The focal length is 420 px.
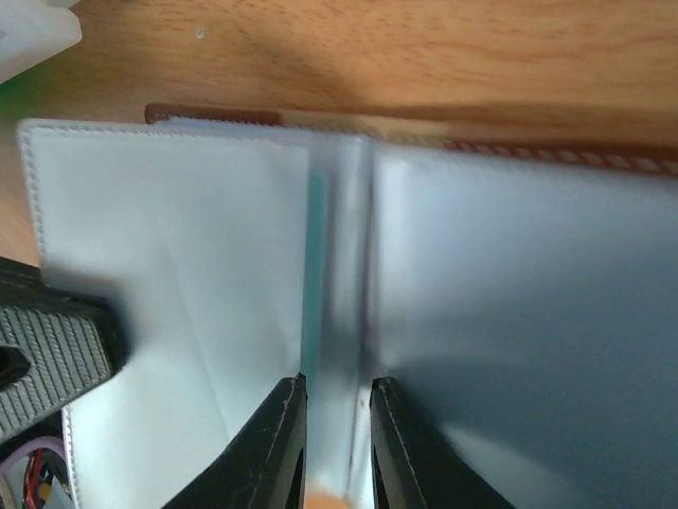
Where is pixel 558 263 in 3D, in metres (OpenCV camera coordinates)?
(0.033, 0.002, 0.062)

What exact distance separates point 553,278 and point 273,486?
0.051 meters

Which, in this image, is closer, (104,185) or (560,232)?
(560,232)

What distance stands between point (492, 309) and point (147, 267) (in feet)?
0.259

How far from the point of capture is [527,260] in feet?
0.210

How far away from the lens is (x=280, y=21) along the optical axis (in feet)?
0.308

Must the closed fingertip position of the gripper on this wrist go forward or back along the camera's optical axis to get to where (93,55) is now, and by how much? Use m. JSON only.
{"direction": "forward", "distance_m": 0.056}

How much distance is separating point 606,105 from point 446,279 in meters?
0.035

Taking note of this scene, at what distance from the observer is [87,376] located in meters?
0.079

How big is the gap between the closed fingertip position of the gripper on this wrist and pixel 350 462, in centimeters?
2.0

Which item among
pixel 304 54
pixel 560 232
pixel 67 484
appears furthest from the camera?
pixel 67 484

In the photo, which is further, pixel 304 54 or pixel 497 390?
pixel 304 54

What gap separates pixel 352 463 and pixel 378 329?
4.1cm

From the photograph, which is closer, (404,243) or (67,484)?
(404,243)

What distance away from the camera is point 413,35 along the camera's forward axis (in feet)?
0.247

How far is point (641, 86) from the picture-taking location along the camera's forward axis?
0.057m

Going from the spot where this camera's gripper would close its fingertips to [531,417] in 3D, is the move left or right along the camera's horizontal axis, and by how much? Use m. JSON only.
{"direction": "right", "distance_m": 0.032}

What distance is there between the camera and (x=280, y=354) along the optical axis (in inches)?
3.87

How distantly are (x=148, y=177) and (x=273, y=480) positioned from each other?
7.2cm

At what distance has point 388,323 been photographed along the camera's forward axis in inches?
3.21

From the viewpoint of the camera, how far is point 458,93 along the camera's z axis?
2.87 inches

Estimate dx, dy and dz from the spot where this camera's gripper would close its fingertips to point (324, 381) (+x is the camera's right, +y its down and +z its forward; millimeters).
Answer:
(-3, -4, 0)

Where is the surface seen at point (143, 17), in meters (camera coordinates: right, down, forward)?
(-0.059, -0.072, 0.126)

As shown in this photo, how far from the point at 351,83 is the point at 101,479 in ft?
0.481

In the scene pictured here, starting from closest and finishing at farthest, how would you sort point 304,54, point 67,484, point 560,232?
point 560,232, point 304,54, point 67,484

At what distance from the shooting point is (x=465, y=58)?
0.071 m

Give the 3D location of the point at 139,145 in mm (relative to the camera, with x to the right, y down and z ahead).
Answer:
(-45, -24, 95)
